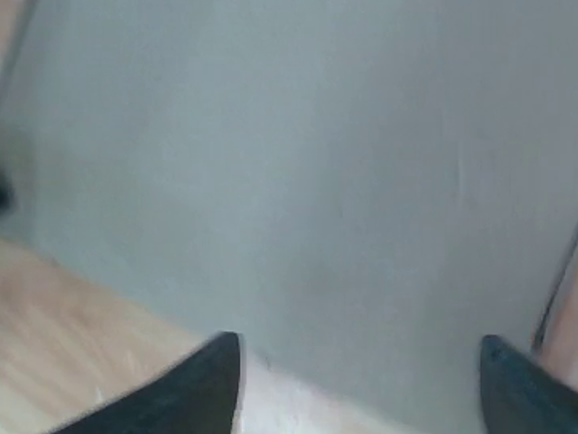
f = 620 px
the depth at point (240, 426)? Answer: Around 30.5 centimetres.
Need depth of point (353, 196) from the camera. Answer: Around 23.4 centimetres.
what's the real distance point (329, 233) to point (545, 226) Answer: Around 7.9 centimetres.
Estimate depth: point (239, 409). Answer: Around 30.6 centimetres.
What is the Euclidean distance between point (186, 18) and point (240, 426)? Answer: Around 18.9 centimetres.
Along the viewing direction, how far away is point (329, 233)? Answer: Around 23.6 centimetres.
